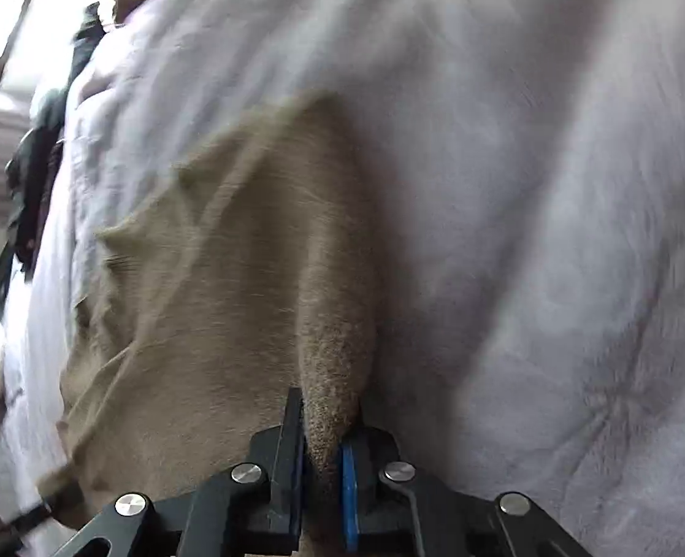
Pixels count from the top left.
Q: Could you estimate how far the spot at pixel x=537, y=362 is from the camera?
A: Around 8.6 centimeters.
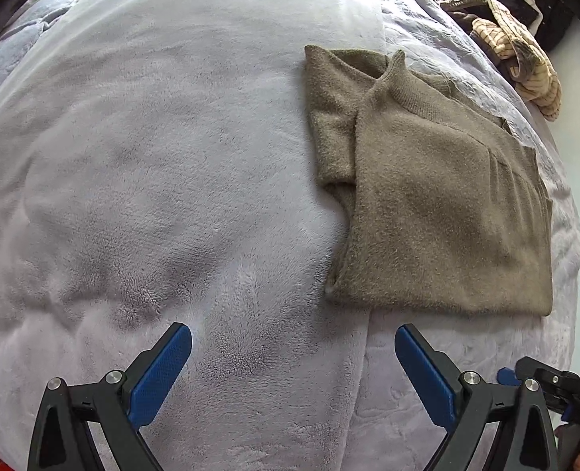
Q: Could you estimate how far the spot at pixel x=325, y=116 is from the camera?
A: Around 18.8 centimeters.
